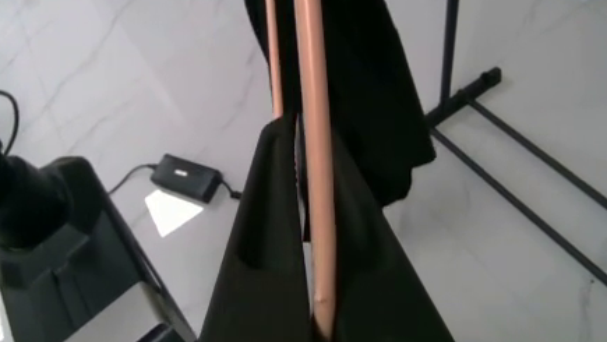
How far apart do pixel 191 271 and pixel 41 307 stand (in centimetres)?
77.0

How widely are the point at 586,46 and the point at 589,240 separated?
59.5 centimetres

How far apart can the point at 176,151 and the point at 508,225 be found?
3.127ft

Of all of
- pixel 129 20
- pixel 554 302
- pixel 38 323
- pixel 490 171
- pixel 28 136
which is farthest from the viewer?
pixel 129 20

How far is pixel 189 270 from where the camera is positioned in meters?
1.21

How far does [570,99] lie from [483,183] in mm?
349

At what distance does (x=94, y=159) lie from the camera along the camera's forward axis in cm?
148.1

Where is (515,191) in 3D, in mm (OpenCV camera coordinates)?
(517, 49, 1172)

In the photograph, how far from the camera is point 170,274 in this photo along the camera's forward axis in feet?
4.00

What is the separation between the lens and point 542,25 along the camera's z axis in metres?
1.41

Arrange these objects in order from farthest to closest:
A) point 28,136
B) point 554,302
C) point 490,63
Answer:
point 28,136, point 490,63, point 554,302

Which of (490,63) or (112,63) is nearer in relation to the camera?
(490,63)

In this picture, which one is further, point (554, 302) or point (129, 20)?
point (129, 20)

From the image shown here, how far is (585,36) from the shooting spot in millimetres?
1361

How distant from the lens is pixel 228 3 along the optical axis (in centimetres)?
174.9

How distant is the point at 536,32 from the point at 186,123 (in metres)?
1.12

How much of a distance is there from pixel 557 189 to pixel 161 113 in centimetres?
118.2

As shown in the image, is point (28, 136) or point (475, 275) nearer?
point (475, 275)

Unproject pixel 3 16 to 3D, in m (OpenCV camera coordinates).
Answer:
(-1.523, -0.784, 2.105)

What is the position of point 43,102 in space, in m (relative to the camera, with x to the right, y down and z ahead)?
(-1.031, -0.269, 1.689)

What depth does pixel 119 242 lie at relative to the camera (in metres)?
0.47

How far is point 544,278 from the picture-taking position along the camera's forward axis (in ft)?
3.48

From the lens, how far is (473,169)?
1215 mm
